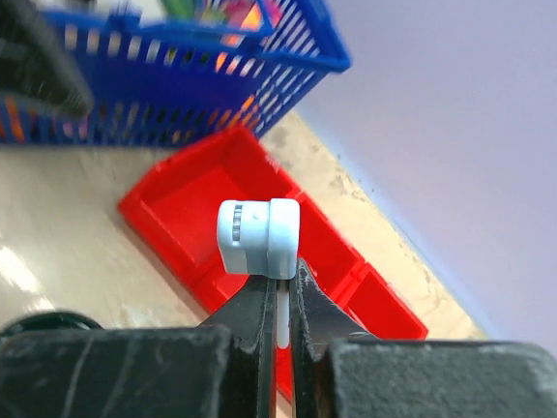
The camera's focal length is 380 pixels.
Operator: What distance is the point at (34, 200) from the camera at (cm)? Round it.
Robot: approx. 40 cm
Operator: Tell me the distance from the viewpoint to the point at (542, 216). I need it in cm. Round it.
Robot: approx. 54 cm
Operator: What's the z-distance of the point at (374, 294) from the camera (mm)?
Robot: approx. 486 mm
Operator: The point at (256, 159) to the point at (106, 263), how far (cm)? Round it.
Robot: approx. 22 cm
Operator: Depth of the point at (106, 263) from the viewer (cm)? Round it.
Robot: approx. 40 cm
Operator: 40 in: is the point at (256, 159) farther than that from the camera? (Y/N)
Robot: N
